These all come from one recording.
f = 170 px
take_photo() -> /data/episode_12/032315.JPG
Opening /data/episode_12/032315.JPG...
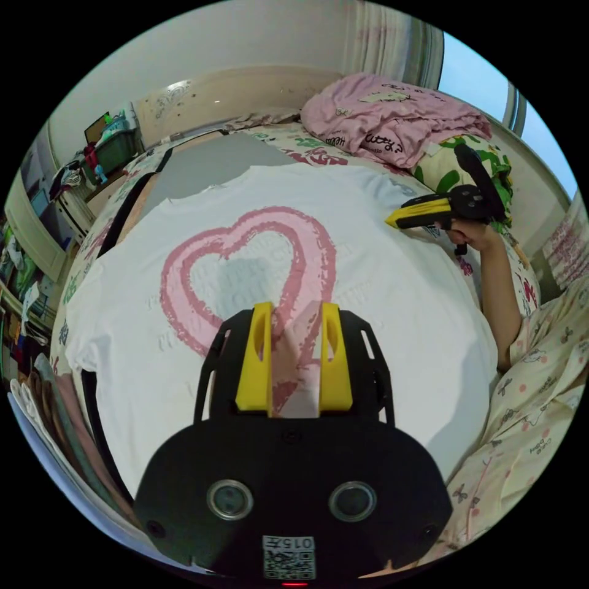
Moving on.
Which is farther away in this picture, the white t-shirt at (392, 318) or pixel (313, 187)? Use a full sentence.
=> Of the white t-shirt at (392, 318) and pixel (313, 187), the camera is farther from pixel (313, 187).
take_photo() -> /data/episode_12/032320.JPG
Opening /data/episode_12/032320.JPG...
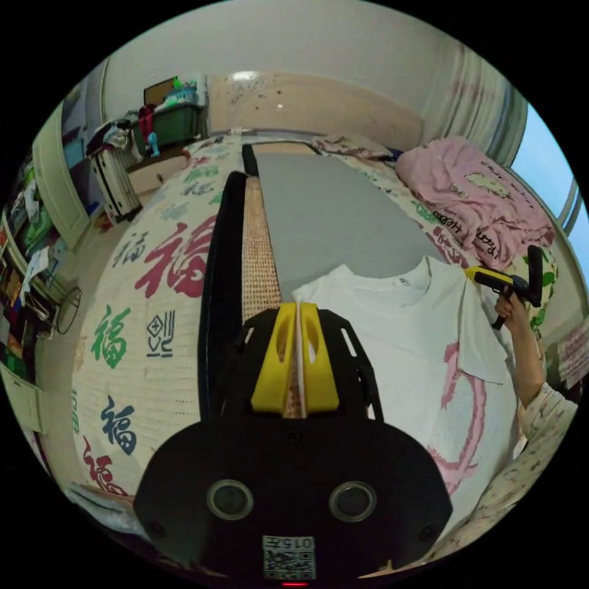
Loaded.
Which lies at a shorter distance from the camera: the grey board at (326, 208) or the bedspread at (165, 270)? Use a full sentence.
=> Between the grey board at (326, 208) and the bedspread at (165, 270), the one closer to the camera is the bedspread.
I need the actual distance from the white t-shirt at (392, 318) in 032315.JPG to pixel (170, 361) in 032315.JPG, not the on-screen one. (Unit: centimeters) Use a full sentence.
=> Between the white t-shirt at (392, 318) in 032315.JPG and pixel (170, 361) in 032315.JPG, the distance is 26.3cm.
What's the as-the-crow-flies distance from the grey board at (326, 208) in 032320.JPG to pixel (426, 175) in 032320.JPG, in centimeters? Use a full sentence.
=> Going straight from the grey board at (326, 208) in 032320.JPG to pixel (426, 175) in 032320.JPG covers 68.9cm.
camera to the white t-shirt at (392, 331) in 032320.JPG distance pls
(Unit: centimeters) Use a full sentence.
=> The camera sees the white t-shirt at (392, 331) in 032320.JPG at a depth of 23.0cm.
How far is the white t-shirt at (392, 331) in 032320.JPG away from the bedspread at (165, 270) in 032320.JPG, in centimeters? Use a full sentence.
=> In the real scene, the white t-shirt at (392, 331) in 032320.JPG and the bedspread at (165, 270) in 032320.JPG are separated by 39.0cm, point to point.
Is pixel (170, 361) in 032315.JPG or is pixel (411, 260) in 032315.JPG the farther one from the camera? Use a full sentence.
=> Of pixel (170, 361) in 032315.JPG and pixel (411, 260) in 032315.JPG, the camera is farther from pixel (411, 260) in 032315.JPG.
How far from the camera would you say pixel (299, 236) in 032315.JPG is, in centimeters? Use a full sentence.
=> From where the picture was taken, pixel (299, 236) in 032315.JPG is about 24.1cm away.
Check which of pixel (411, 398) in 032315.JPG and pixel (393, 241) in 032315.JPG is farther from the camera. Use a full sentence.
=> Out of pixel (411, 398) in 032315.JPG and pixel (393, 241) in 032315.JPG, the one further from the camera is pixel (393, 241) in 032315.JPG.
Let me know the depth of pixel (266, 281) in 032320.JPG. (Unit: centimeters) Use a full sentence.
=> The z-distance from the camera to pixel (266, 281) in 032320.JPG is 25.5cm.
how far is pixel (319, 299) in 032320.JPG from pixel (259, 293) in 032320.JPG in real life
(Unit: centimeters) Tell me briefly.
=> Straight-line distance, pixel (259, 293) in 032320.JPG to pixel (319, 299) in 032320.JPG: 8.7cm.
